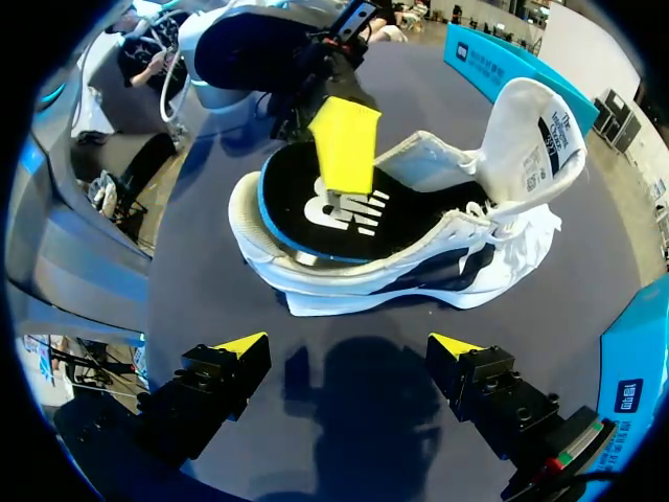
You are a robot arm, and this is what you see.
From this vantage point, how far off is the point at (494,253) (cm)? 14.1
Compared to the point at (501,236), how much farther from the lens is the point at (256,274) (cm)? 9.8
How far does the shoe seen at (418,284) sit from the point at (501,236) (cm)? 6.3
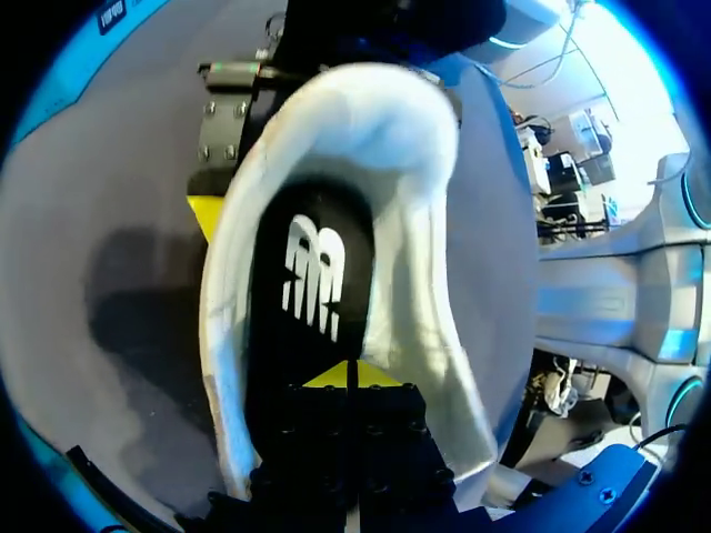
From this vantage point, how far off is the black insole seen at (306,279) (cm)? 10.9
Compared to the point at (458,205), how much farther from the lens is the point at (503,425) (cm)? 4.8
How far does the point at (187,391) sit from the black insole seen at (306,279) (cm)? 11.7
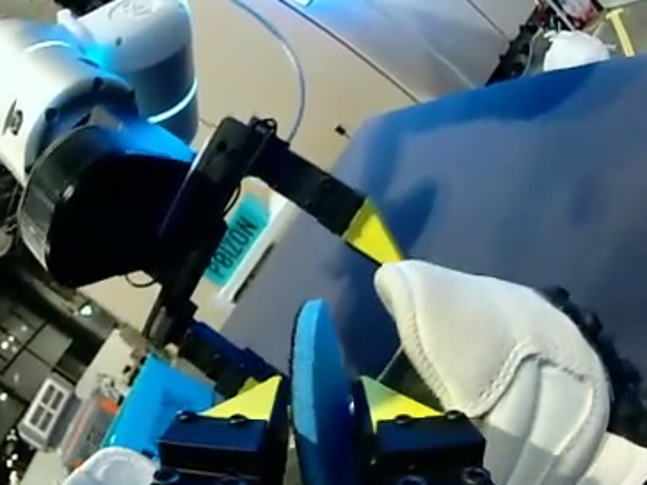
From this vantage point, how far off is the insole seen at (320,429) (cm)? 8.7
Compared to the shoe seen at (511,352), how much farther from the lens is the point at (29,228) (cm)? 3.6
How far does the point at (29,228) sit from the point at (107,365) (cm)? 665.4
